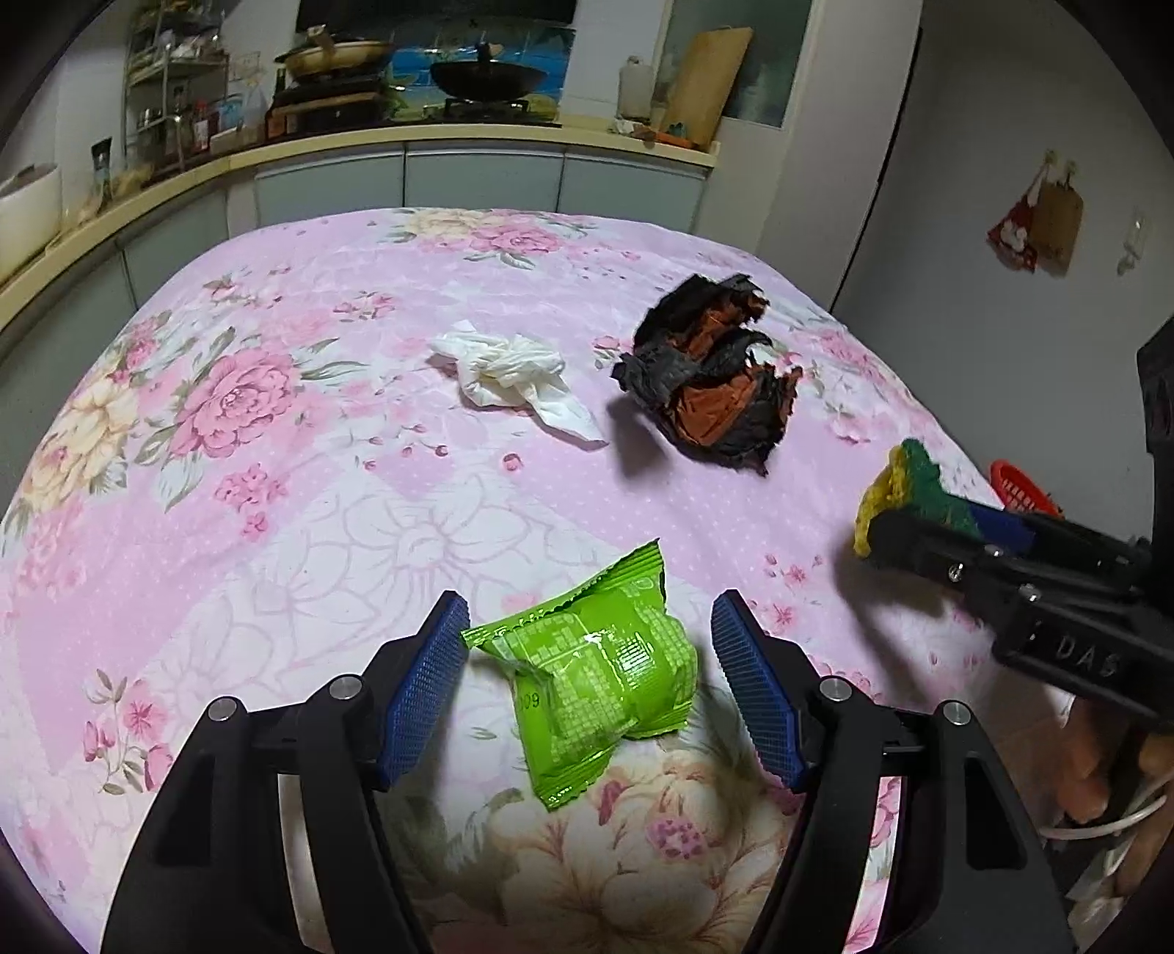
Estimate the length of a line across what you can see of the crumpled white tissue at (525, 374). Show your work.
Real size ≈ 3.2 cm
Opposite edges: (513, 409), (537, 340)
Apparent size = √((537 − 513)² + (409 − 340)²) = 73 px
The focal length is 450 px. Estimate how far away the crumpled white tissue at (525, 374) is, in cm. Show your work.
Depth = focal length × real size ÷ apparent size = 450 × 3.2 ÷ 73 = 19.7 cm
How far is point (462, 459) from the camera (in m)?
0.171
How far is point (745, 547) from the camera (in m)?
0.164
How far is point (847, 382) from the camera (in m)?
0.263
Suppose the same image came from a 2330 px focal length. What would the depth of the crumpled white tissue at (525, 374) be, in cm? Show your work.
Depth = focal length × real size ÷ apparent size = 2330 × 3.2 ÷ 73 = 102.1 cm
